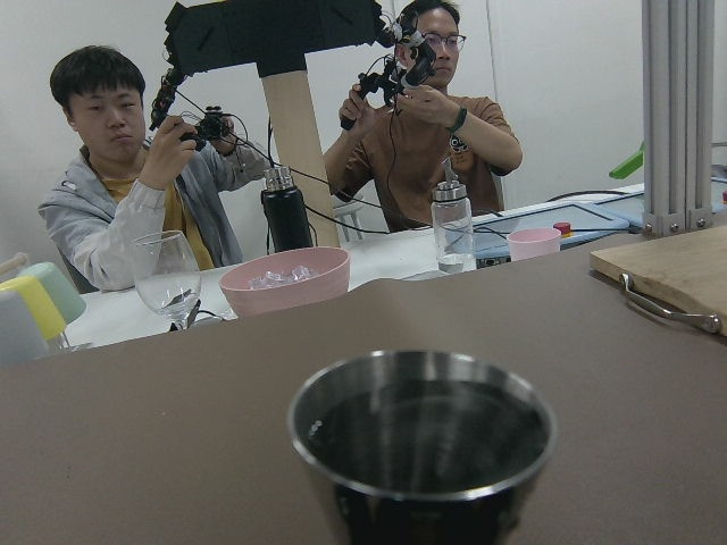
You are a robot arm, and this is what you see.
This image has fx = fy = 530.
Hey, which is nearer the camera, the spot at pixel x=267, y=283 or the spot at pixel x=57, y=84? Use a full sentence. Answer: Checking the spot at pixel x=267, y=283 against the spot at pixel x=57, y=84, the one with less depth is the spot at pixel x=267, y=283.
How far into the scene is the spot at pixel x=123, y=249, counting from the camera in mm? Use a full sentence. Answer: The depth of the spot at pixel x=123, y=249 is 1188 mm.
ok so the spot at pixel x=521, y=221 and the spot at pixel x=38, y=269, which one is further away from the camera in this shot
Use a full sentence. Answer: Looking at the spot at pixel x=521, y=221 and the spot at pixel x=38, y=269, the one further back is the spot at pixel x=521, y=221.
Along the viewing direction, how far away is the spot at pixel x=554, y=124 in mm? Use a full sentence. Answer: From the viewpoint of this photo, the spot at pixel x=554, y=124 is 2527 mm away.
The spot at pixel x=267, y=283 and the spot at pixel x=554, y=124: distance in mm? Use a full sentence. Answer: The direct distance between the spot at pixel x=267, y=283 and the spot at pixel x=554, y=124 works out to 2153 mm.
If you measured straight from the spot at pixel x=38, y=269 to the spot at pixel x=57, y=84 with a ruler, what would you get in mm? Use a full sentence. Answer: The 3D distance between the spot at pixel x=38, y=269 and the spot at pixel x=57, y=84 comes to 713 mm.
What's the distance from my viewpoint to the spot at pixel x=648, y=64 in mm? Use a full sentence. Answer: In camera coordinates, the spot at pixel x=648, y=64 has a depth of 542 mm.
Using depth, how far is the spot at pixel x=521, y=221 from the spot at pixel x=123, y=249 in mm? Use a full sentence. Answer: The Euclidean distance from the spot at pixel x=521, y=221 to the spot at pixel x=123, y=249 measures 868 mm.
